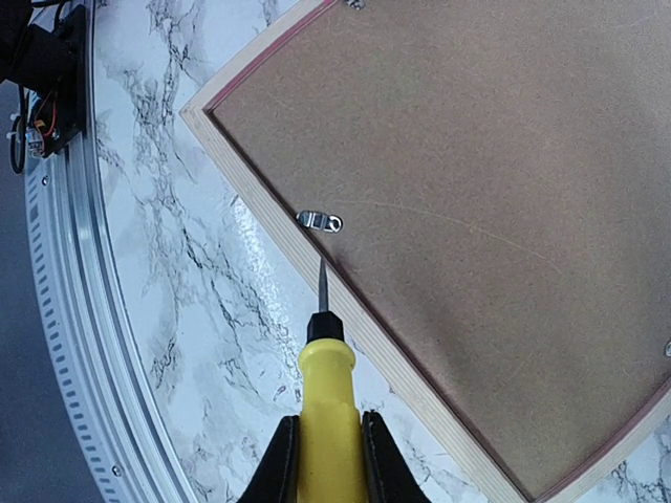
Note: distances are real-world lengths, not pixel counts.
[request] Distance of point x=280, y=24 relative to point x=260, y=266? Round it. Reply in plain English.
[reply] The actual distance between point x=260, y=266 and point x=280, y=24 is close to 16 centimetres.
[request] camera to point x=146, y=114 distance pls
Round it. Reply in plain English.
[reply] The distance between the camera and point x=146, y=114 comes out to 24 centimetres.
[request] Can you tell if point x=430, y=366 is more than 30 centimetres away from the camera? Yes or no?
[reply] No
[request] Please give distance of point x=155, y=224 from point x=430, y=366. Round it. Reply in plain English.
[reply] Point x=430, y=366 lies at a distance from point x=155, y=224 of about 19 centimetres.
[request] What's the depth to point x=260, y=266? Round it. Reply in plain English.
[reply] The estimated depth of point x=260, y=266 from the camera is 21 centimetres.
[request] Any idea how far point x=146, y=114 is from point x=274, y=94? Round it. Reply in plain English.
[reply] Measured point to point, point x=146, y=114 and point x=274, y=94 are 12 centimetres apart.
